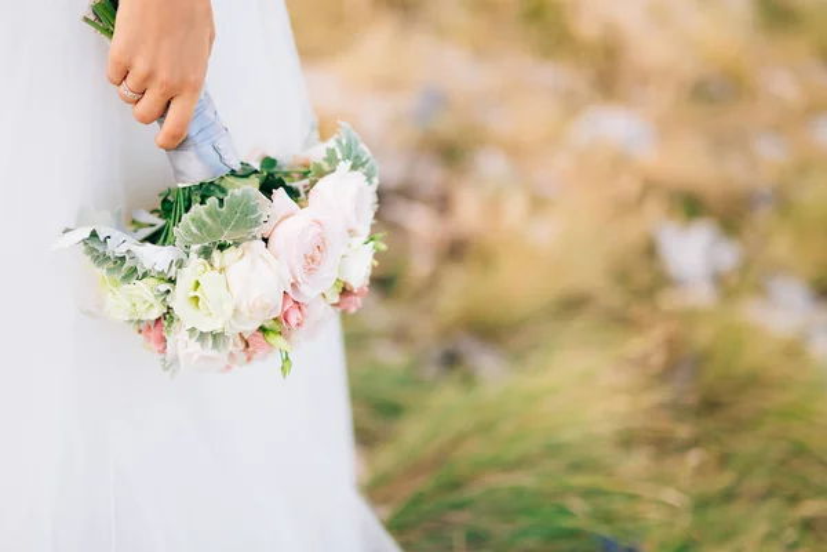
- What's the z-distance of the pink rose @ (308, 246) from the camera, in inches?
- 39.8 inches
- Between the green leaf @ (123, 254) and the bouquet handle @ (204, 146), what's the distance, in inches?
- 4.8 inches
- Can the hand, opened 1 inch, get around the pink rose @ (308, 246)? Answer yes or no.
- No
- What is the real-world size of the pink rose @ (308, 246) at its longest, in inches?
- 3.6 inches
